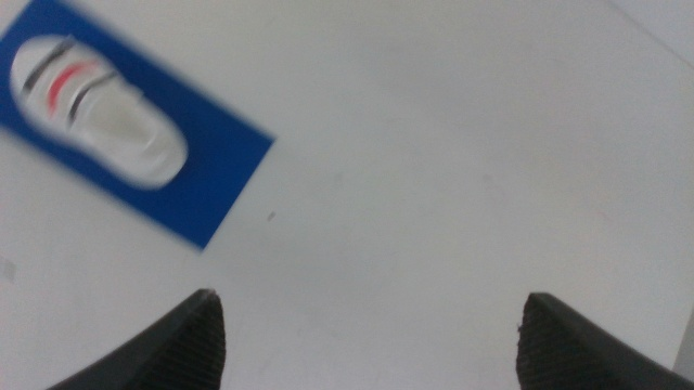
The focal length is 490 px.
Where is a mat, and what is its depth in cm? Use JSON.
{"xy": [211, 163], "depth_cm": 37.0}
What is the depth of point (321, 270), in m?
0.374
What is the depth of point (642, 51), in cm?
47.7
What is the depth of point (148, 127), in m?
0.326
